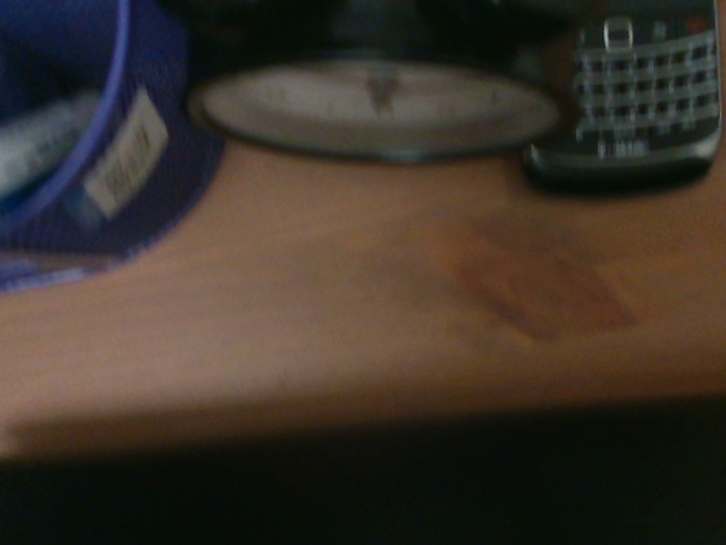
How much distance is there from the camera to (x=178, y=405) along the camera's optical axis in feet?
0.982

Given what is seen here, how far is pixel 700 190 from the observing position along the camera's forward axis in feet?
0.945

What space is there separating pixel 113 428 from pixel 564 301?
14.8 centimetres

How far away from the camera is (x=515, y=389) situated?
0.291m

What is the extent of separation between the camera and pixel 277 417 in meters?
0.296

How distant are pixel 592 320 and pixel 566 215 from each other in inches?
1.33

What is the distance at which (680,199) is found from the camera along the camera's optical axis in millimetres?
289

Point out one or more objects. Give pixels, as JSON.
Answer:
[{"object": "small black phone", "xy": [638, 87]}]

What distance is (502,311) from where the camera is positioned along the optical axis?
293 millimetres

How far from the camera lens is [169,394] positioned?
0.300 m

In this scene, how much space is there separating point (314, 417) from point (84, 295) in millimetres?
83

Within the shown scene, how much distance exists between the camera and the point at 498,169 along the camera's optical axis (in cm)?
29.3

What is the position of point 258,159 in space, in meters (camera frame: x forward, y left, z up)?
(0.299, 0.033, 0.036)

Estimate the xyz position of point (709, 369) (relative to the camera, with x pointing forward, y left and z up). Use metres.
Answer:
(0.287, -0.107, -0.030)
